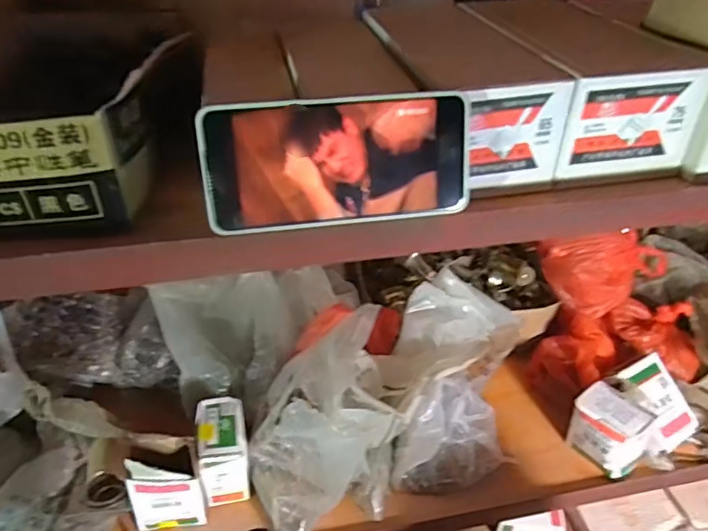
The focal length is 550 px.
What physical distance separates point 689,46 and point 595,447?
450mm

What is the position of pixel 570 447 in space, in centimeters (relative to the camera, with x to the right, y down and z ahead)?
(27.3, 22.9, 69.8)

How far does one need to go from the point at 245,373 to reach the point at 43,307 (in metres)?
0.288

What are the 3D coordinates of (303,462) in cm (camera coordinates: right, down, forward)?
(-5.5, 21.4, 60.2)

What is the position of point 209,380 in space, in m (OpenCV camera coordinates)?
(-0.179, 0.142, 0.684)

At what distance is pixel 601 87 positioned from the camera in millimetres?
373

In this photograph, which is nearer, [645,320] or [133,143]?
[133,143]

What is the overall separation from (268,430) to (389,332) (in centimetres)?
21.8

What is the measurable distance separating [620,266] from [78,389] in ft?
2.410

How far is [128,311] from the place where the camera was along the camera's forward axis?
30.23 inches

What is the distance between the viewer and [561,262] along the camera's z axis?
0.768 m

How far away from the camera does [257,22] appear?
0.515m

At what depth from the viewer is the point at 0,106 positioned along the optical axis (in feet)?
1.490

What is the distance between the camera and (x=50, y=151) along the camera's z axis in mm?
323

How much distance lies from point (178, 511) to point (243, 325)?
0.230m

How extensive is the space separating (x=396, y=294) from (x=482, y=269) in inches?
5.53

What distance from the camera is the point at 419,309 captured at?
0.633 metres

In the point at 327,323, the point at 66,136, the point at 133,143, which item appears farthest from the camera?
the point at 327,323

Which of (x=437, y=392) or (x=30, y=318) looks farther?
(x=30, y=318)

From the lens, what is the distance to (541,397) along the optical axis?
764 mm

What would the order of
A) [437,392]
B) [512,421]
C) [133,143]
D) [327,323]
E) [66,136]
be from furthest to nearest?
[512,421] → [327,323] → [437,392] → [133,143] → [66,136]

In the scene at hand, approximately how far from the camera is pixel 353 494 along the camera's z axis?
2.076ft
